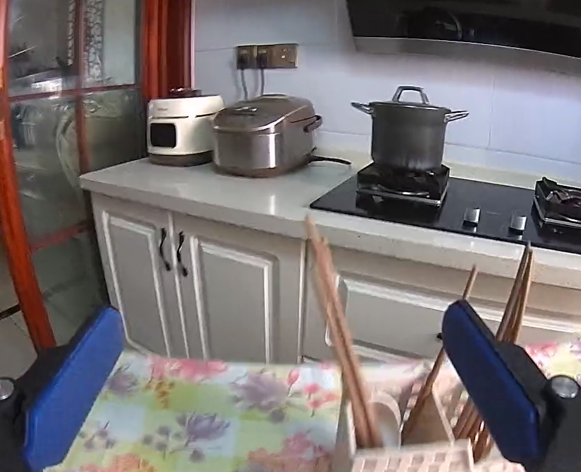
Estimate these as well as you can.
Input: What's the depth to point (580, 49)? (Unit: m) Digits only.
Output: 0.754
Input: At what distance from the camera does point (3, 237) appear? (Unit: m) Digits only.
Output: 1.015
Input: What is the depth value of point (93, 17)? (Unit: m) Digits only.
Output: 1.137
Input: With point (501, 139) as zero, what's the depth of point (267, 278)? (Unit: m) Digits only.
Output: -0.150
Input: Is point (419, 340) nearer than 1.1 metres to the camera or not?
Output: yes
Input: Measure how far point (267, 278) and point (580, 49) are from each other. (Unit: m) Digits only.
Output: 1.048
